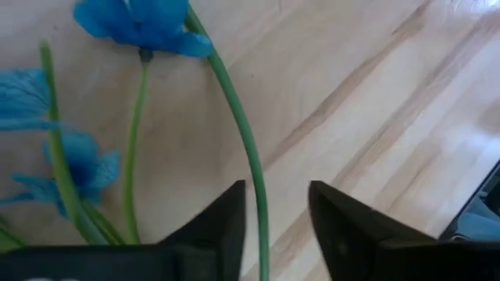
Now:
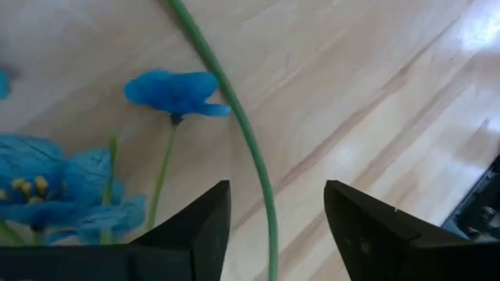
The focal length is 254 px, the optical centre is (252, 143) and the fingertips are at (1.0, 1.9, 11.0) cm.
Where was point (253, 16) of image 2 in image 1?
out of view
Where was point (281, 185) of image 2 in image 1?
[278, 152]
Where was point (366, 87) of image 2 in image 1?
[376, 30]
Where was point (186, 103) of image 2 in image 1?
[154, 32]
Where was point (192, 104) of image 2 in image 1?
[162, 34]
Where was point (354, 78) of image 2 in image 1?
[361, 19]
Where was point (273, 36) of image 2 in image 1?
out of view
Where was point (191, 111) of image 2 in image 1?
[162, 44]
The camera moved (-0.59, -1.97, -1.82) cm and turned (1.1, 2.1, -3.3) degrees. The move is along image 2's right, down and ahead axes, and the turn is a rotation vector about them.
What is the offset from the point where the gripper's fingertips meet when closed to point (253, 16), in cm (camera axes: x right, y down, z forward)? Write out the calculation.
Match in image 1: out of view, so can't triangulate
Depth by eye ≈ 11.2 cm
Right of the camera = (x − centre x) × depth / focal length = (253 − 252) × 11.2 / 254 = 0.0 cm
Down from the camera = (y − centre y) × depth / focal length = (16 − 143) × 11.2 / 254 = -5.6 cm
Offset = (right, down, depth) − fingertips = (0.0, -5.6, 11.2) − (1.0, 1.9, 11.0) = (-1.0, -7.5, 0.2) cm
Between the fingers? no
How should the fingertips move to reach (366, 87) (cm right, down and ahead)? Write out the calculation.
Match in image 1: (376, 30)
Lens distortion: small
Without the rotation = (376, 30) rotated by (-1.1, -2.1, 3.3) degrees = (370, 45)
Disparity in y = 45 − 87 = -42 px
Pixels from centre = 45 − 143 = -98 px
Depth = (focal length × move down − pixels from centre × move ahead) / disparity = (254 × (-1.97) − (-98) × (-1.82)) / (-42) = (-500.38 − 178.36) / (-42) = -678.74 / (-42) = 16.2 cm
Right of the camera = (x − centre x) × depth / focal length = (366 − 252) × 16.2 / 254 = 7.3 cm
Down from the camera = (y − centre y) × depth / focal length = (87 − 143) × 16.2 / 254 = -3.6 cm
Offset = (right, down, depth) − fingertips = (7.3, -3.6, 16.2) − (1.0, 1.9, 11.0) = (6.3, -5.5, 5.2) cm
Between the fingers? no
